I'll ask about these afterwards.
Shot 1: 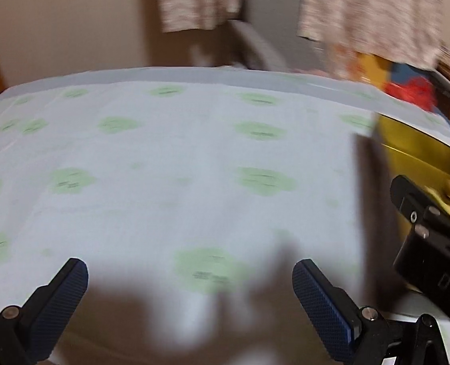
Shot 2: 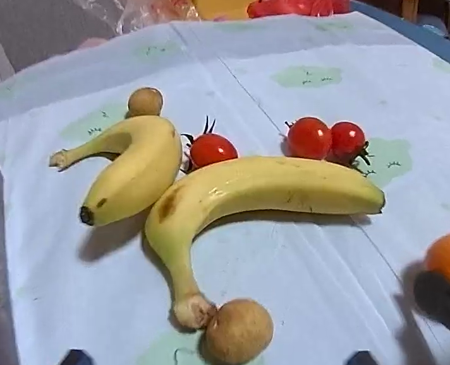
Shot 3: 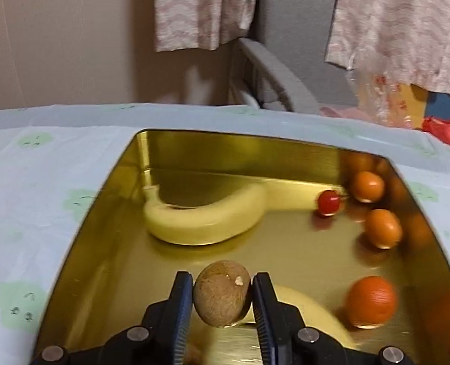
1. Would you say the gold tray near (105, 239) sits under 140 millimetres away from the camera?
no
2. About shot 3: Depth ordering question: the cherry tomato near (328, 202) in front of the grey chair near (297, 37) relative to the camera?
yes
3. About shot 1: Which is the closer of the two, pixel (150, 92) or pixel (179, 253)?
pixel (179, 253)
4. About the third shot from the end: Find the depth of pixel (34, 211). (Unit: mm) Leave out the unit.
234
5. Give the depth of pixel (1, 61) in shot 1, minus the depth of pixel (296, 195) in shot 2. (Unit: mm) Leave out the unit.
713
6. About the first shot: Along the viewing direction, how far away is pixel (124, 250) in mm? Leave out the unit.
215
